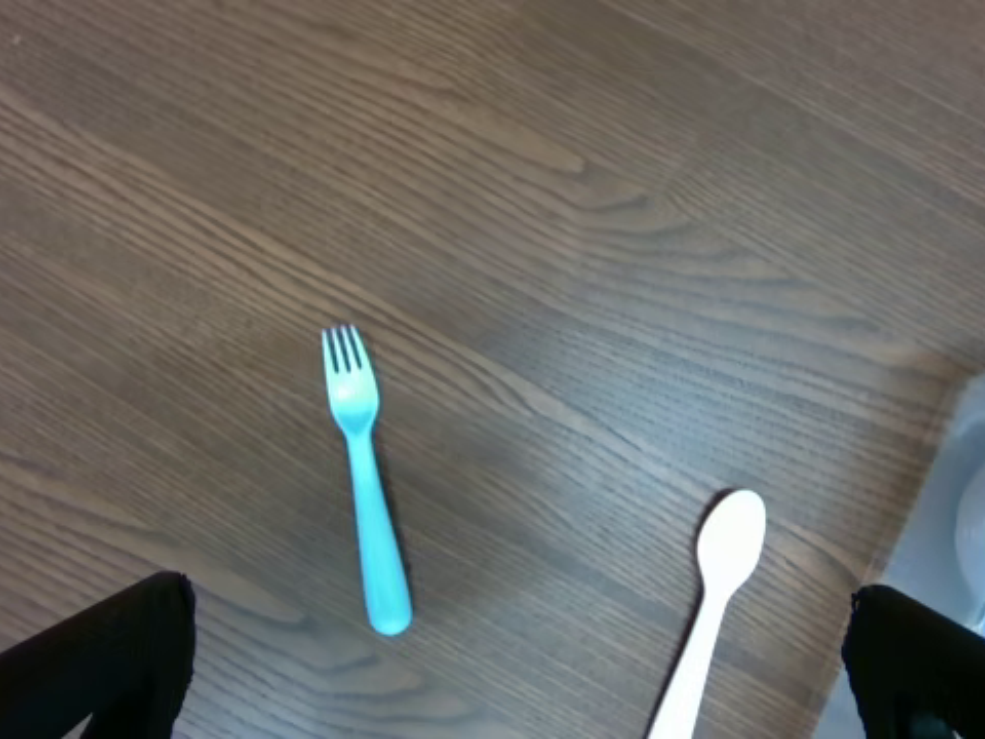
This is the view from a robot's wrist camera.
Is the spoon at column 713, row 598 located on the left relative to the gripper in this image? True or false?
false
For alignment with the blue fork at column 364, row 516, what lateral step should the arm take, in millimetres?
left 81 millimetres
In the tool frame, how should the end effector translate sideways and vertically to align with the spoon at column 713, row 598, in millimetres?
right 98 millimetres; down 186 millimetres
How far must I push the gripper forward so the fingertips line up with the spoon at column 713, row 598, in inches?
7.4 inches
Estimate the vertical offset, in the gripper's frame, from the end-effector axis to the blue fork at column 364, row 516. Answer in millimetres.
down 142 millimetres
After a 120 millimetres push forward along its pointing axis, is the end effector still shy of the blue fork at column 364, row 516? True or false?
true
